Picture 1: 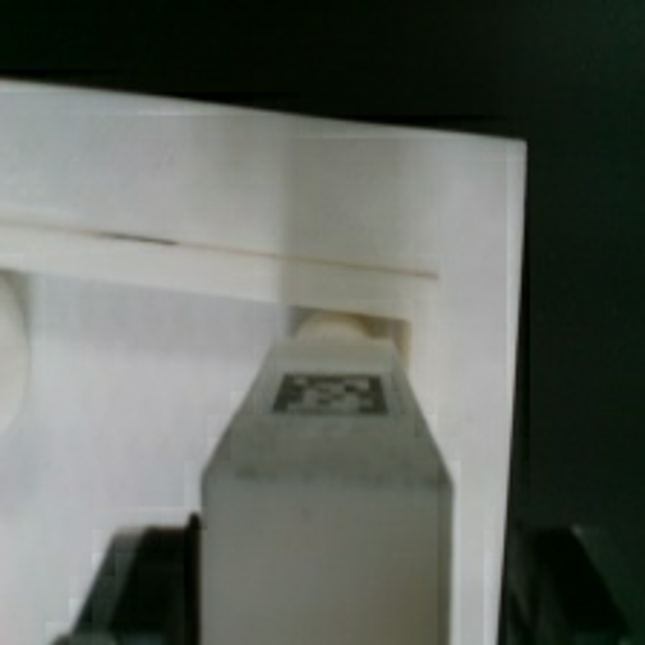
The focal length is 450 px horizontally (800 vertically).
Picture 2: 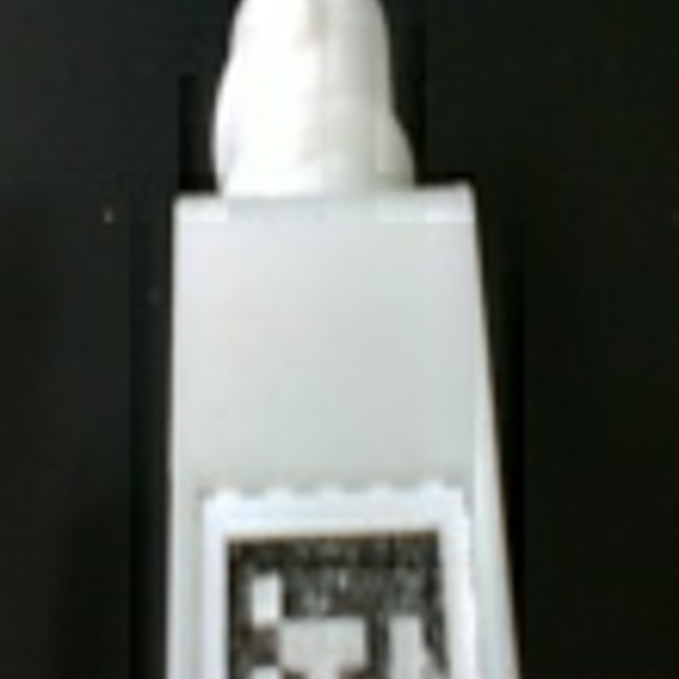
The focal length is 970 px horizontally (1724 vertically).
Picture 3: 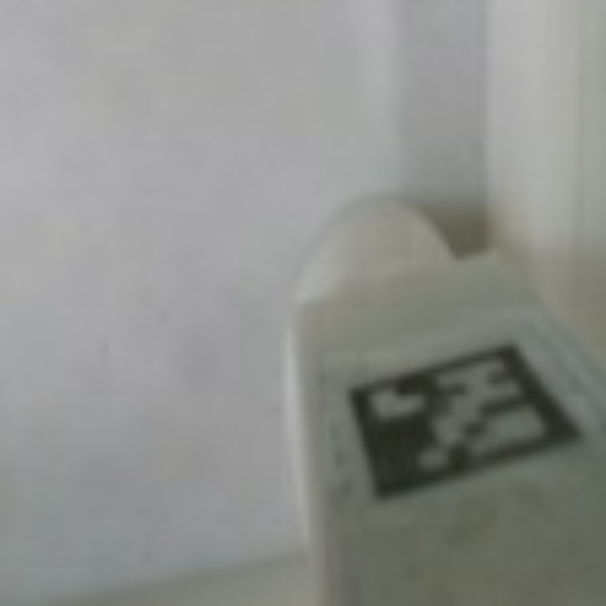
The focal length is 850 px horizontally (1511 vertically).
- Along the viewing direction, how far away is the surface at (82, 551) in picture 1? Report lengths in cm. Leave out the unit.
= 15.0
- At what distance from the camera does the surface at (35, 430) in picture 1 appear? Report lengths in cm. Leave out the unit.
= 14.8
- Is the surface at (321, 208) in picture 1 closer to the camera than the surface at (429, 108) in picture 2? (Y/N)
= Y
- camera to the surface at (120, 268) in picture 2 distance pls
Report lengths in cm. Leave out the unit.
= 13.4
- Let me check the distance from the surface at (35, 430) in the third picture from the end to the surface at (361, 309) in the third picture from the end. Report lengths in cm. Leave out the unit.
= 11.0
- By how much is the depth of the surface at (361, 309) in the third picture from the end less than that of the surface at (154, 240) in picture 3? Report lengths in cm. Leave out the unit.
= 2.3
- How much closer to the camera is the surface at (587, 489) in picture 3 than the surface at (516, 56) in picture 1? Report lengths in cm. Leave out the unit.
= 5.9
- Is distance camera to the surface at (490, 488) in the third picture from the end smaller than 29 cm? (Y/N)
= Y
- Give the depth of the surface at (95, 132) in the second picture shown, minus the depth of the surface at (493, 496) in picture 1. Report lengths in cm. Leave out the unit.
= 2.2
